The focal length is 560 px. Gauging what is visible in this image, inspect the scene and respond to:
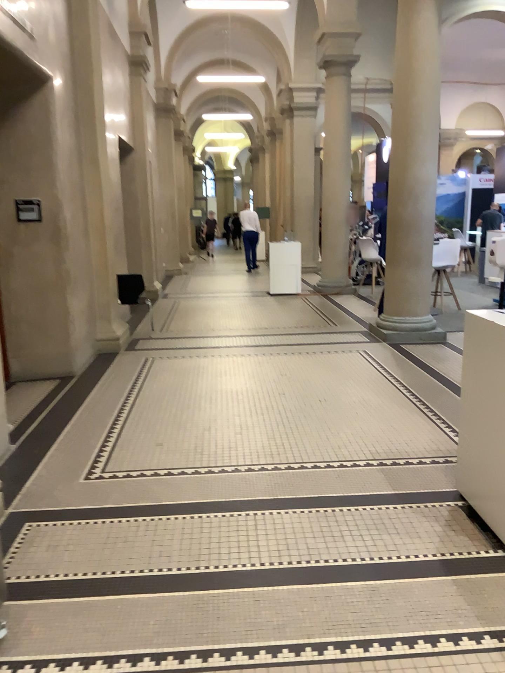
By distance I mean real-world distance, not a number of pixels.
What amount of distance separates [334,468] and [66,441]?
5.81 ft

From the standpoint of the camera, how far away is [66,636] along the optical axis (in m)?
2.00

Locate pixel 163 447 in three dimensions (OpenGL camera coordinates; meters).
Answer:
(-0.57, -0.76, -3.61)

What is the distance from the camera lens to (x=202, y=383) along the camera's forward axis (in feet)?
16.0

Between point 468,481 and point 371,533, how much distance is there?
1.97 ft

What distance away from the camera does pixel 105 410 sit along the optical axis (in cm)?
426

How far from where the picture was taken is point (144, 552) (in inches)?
98.1

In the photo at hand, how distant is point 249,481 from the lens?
314 cm

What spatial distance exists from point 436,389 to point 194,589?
2.88m

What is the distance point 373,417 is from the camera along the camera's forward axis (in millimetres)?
4020

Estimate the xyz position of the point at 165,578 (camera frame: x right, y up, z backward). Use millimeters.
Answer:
(-354, -1030, -2309)

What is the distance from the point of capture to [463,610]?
2.10 metres

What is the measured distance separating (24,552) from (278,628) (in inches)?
48.1

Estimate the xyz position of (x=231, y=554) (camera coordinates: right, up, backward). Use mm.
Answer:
(-88, -991, -2455)

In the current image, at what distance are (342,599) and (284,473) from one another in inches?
43.4

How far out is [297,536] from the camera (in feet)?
8.51

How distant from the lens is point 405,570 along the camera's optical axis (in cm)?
231
